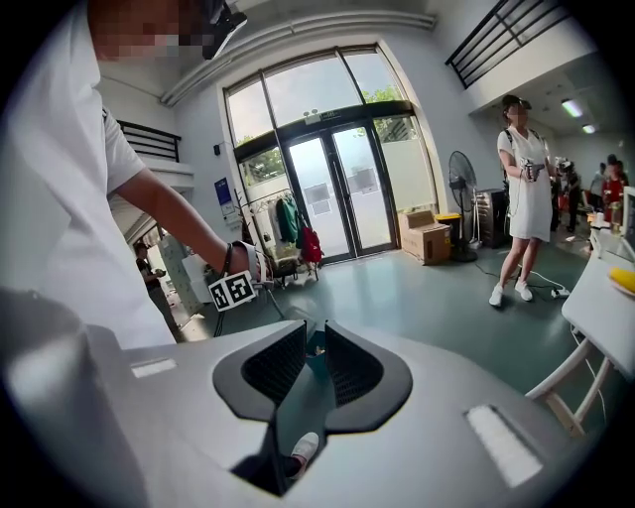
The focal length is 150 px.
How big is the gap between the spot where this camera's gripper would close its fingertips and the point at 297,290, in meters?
2.224

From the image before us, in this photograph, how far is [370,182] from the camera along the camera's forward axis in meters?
2.380

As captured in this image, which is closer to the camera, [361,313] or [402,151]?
[361,313]

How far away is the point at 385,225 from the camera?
255.0 cm

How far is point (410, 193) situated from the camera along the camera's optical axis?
2351 millimetres

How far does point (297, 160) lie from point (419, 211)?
7.227ft

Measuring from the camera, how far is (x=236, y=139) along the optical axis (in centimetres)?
236.1

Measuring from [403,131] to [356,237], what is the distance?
2.165m

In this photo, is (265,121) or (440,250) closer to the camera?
(440,250)

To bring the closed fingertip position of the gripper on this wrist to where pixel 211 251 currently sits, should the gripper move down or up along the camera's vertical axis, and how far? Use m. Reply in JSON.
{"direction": "up", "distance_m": 0.046}

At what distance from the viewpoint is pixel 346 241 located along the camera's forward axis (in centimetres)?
270.5

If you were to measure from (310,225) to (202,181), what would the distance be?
2283 millimetres

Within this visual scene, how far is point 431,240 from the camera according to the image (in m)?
1.721

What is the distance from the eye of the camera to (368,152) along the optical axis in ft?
7.359

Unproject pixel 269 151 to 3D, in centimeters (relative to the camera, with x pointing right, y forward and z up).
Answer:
(-89.2, 240.9, 178.8)

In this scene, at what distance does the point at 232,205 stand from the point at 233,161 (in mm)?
867

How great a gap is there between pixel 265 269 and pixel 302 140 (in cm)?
274.8

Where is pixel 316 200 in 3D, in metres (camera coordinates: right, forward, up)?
(-0.032, 2.575, 0.838)

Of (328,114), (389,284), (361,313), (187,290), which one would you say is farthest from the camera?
(187,290)

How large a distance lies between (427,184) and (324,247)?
88.85 inches

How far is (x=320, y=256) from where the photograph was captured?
93.94 inches

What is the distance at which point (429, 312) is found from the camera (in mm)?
1081

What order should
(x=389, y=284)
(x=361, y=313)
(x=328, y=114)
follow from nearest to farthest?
1. (x=361, y=313)
2. (x=389, y=284)
3. (x=328, y=114)

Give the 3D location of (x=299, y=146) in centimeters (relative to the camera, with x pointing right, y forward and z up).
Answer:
(-33.1, 234.8, 180.8)

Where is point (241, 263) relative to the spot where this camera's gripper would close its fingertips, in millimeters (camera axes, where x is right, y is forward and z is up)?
(-173, 224, 17)

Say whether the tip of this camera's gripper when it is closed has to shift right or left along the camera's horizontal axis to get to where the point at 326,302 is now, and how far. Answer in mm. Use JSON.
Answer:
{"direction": "right", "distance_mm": 116}

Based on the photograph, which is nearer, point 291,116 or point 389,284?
point 389,284
